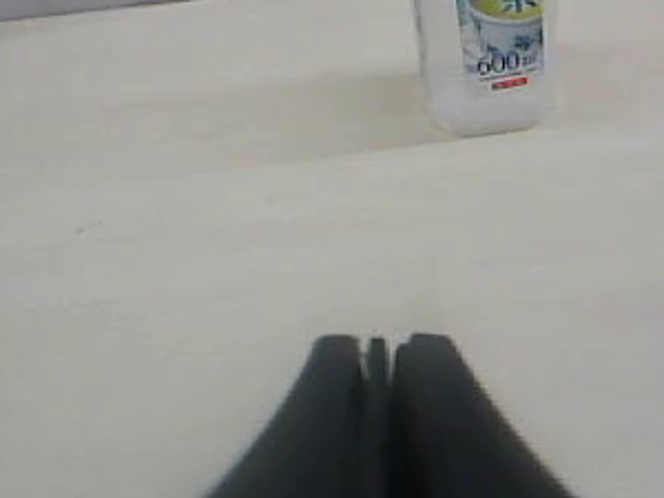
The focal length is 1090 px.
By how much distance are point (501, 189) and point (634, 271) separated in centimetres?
7.7

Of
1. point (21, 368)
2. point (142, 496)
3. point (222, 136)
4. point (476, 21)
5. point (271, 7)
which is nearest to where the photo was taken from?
point (142, 496)

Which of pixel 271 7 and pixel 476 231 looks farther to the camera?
pixel 271 7

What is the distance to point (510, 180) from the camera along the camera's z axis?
47.3 centimetres

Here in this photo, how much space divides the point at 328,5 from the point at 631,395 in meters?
0.356

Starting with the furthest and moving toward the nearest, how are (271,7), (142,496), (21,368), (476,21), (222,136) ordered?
(271,7), (222,136), (476,21), (21,368), (142,496)

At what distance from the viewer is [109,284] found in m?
0.452

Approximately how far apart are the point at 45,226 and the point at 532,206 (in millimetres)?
214

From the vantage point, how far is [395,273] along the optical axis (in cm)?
43.2

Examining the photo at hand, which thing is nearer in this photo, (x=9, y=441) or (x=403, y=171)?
(x=9, y=441)

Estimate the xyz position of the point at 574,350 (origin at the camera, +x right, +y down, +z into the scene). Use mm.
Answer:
(86, 36, 383)

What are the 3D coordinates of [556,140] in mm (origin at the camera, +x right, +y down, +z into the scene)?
(103, -50, 494)

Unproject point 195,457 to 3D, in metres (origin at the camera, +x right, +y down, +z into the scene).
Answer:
(-0.045, 0.068, 0.369)

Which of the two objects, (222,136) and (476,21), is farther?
(222,136)

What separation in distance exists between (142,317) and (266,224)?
7.0cm

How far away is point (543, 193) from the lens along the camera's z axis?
18.18 inches

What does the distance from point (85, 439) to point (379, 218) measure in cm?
15.2

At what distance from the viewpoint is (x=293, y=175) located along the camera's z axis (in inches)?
19.65

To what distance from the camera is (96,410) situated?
1.294 feet

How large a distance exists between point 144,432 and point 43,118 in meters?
0.247

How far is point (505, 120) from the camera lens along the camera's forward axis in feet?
1.640

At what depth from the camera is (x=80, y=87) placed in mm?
596

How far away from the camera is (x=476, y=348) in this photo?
39.1 centimetres
